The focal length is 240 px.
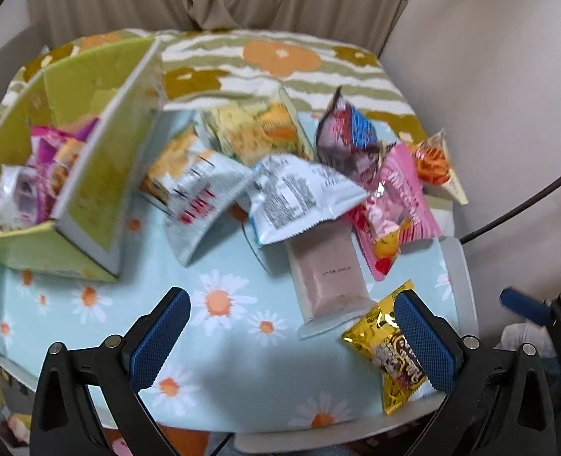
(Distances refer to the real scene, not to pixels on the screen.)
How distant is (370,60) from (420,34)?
0.292 meters

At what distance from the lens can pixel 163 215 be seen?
9.67 inches

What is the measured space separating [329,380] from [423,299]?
0.141m

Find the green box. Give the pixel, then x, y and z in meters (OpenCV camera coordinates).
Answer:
[84, 201], at (-0.147, -0.018, 0.137)

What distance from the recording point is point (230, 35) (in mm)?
761

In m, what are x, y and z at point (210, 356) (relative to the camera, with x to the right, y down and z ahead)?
(-0.064, 0.115, 0.190)

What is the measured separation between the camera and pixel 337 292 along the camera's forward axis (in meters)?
0.201

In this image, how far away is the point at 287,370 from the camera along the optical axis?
7.60 inches

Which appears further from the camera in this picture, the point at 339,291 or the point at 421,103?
the point at 421,103

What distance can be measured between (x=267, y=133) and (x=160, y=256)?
0.174 meters

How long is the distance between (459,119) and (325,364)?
0.882 metres

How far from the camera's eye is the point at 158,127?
0.303 metres

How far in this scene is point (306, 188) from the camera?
0.622ft

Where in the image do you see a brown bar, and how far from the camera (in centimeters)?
[327,276], 20.6 centimeters

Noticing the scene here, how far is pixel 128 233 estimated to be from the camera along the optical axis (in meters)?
0.230

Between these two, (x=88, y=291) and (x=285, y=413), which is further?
(x=88, y=291)

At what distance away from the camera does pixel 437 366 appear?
0.062 meters

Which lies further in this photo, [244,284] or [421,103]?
[421,103]

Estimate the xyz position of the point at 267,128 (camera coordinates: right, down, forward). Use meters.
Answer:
(-0.016, -0.111, 0.255)
